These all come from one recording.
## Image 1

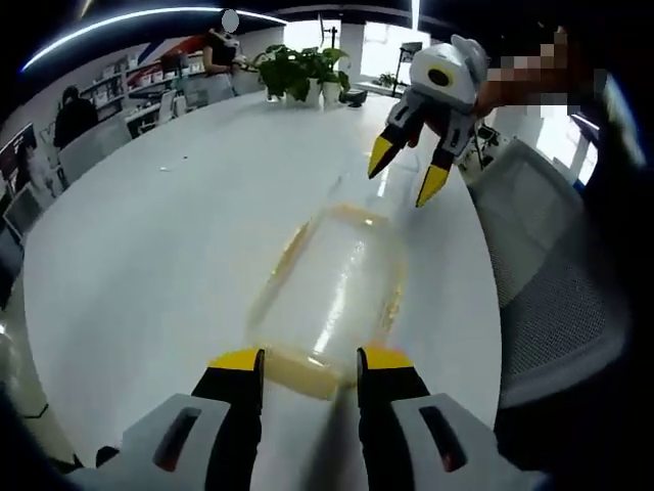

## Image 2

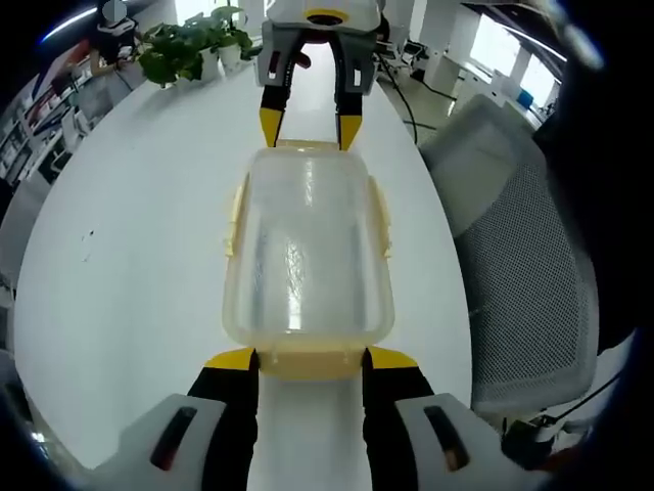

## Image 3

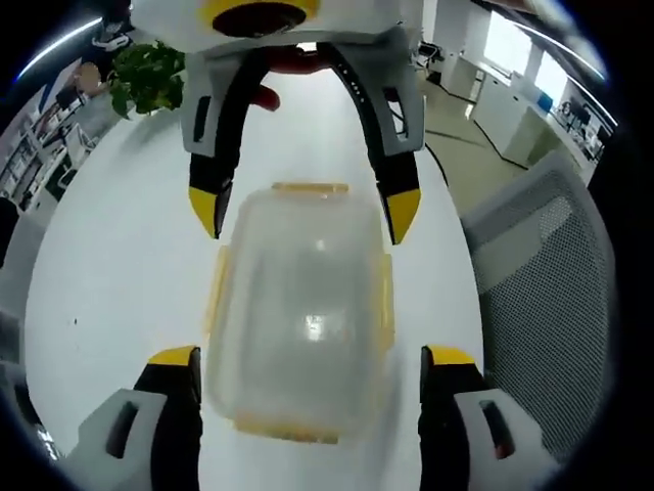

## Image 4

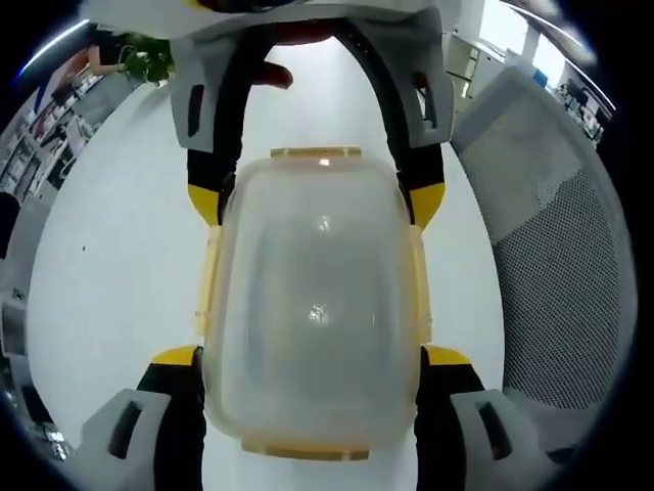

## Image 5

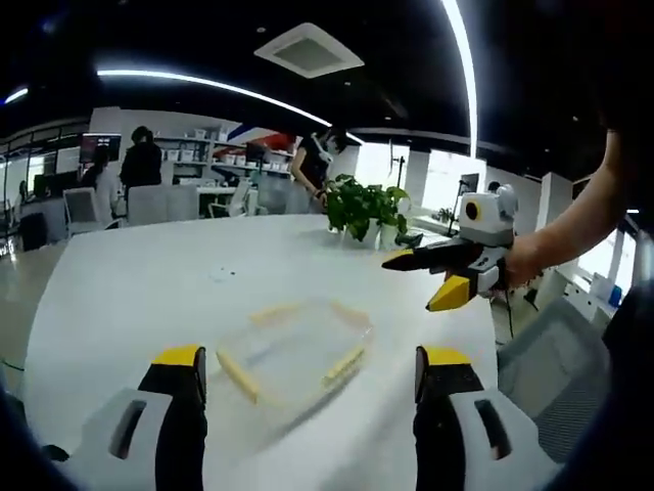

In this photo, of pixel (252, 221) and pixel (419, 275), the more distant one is pixel (252, 221).
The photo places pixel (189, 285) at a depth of 38.5 centimeters.
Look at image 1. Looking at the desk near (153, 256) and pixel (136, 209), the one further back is pixel (136, 209).
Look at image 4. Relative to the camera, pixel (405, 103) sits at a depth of 6.7 centimeters.
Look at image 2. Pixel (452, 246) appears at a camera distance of 25.5 centimeters.
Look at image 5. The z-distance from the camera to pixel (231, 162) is 501.7 centimeters.
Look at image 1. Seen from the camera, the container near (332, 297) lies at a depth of 18.6 centimeters.
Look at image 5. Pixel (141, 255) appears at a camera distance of 45.9 centimeters.
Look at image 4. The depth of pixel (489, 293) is 16.3 centimeters.
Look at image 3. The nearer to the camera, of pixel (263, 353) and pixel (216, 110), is pixel (216, 110).
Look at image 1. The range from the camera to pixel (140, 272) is 18.2 centimeters.
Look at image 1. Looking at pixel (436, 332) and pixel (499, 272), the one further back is pixel (499, 272).
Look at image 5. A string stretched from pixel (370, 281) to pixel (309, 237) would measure 40.3 centimeters.
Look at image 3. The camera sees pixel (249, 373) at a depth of 16.8 centimeters.
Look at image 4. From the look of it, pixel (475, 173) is 23.7 centimeters from the camera.
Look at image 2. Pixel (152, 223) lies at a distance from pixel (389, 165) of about 36.8 centimeters.
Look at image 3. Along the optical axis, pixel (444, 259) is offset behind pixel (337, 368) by 4.8 centimeters.
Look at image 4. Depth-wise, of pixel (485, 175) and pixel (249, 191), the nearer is pixel (249, 191).
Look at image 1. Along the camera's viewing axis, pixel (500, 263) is 24.4 centimeters out.
